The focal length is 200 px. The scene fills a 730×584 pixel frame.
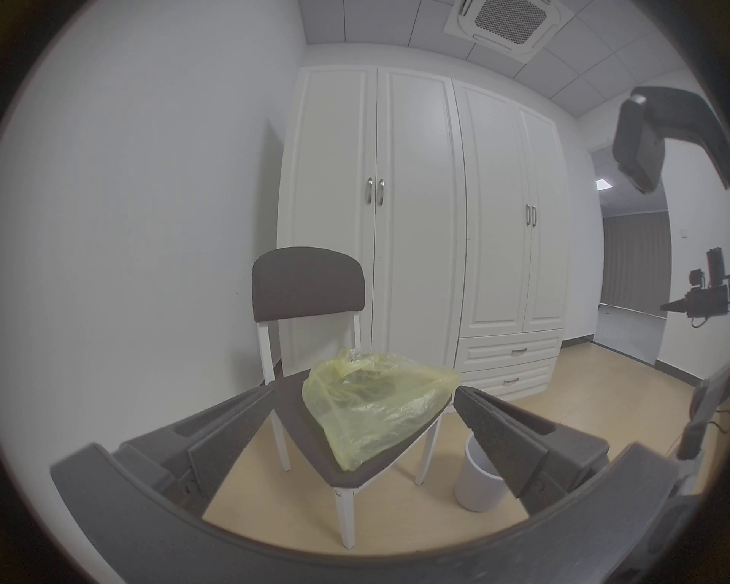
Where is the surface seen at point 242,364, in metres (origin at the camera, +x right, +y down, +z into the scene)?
(-0.579, 0.339, 0.808)

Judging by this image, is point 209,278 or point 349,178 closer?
point 209,278

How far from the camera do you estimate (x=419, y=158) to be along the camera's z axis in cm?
71.2

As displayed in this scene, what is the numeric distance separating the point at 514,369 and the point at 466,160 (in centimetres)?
109.3

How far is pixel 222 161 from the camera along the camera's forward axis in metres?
0.562

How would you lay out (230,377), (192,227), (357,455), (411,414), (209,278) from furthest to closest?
(230,377) > (209,278) > (192,227) > (411,414) > (357,455)

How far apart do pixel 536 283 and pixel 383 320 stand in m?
0.825

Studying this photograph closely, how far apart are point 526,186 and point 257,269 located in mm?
1208

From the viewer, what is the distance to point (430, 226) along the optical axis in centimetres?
75.7

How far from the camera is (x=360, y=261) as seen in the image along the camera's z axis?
2.517ft

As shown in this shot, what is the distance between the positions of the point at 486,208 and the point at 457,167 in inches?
8.75

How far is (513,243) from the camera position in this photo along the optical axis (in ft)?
2.562

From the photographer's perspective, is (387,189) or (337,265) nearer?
(337,265)

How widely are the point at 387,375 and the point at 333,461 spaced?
27.9 cm

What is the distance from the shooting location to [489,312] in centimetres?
82.6

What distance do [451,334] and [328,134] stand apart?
1.019 meters

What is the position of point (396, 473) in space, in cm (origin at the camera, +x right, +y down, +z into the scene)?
(11.9, 68.7, 58.0)

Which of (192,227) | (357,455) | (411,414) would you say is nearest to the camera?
(357,455)

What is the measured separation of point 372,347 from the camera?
2.701 feet

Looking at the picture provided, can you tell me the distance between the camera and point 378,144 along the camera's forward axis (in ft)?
2.284

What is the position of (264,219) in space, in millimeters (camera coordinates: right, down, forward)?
(-565, -415, 1003)

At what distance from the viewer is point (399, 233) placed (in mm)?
757

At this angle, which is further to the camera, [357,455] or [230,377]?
[230,377]
